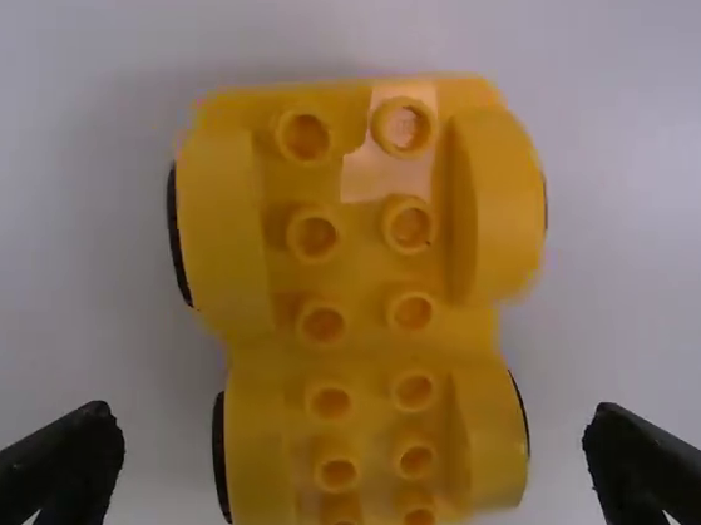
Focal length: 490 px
How far is pixel [329, 176] from where the picture was taken? In millimetres, please. Answer: 79mm.
How far away does pixel [95, 491] sit from the point where this was shot? In millimetres, please. Answer: 86mm.
What is the distance between the camera and pixel [670, 15]? In millimetres, please. Answer: 100mm.
Please give distance of pixel [134, 74] from pixel [670, 15]. In millimetres, please. Answer: 109mm.
How far is it from pixel [606, 268] over to pixel [95, 491]? In millimetres, please. Answer: 119mm.
Would pixel [606, 268] be more than 57mm from the camera in this shot? Write 1 for yes and 0 for no. Answer: 1
Estimate, in the real 3D scene, the distance from pixel [329, 176] to pixel [62, 1]. In millimetres, please. Answer: 57mm.
Pixel [134, 74] — depth? In millimetres, please. Answer: 89mm.
